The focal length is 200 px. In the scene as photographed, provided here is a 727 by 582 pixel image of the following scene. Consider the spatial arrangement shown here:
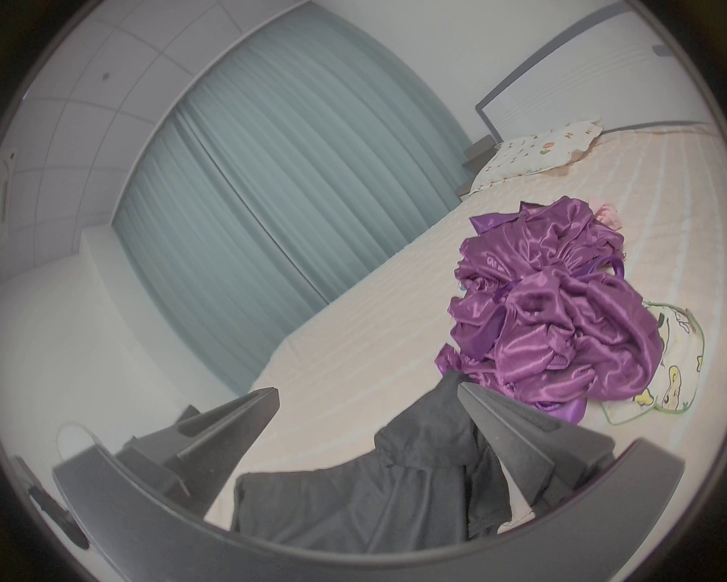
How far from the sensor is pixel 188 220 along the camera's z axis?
1.337 m

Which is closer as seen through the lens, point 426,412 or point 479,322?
point 426,412

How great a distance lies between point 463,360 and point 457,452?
111 millimetres

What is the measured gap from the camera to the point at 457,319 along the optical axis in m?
0.250

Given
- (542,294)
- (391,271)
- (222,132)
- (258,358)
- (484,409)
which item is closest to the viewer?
(484,409)

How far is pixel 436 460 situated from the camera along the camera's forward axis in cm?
13.6

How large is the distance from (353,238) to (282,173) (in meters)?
0.736

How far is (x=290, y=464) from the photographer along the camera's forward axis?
0.904ft

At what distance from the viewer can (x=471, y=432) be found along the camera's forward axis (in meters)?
0.140

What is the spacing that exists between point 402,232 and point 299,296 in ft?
3.144

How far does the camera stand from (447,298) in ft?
1.329

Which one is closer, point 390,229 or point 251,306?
point 390,229

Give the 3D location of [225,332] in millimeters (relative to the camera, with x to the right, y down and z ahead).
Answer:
(-1359, 410, 1677)

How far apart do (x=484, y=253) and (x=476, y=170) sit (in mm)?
1500

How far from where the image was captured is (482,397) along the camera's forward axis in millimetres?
70

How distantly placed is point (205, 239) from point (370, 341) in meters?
1.768

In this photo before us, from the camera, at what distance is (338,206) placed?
1.357 metres

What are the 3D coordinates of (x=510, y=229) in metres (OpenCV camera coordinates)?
(0.224, -0.093, 0.247)

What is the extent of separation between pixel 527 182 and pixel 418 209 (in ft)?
2.824

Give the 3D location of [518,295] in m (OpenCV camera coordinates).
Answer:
(0.147, 0.004, 0.156)

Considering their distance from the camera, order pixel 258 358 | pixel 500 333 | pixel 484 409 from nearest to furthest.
pixel 484 409, pixel 500 333, pixel 258 358

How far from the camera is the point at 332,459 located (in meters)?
0.244

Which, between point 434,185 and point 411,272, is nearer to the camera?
point 411,272
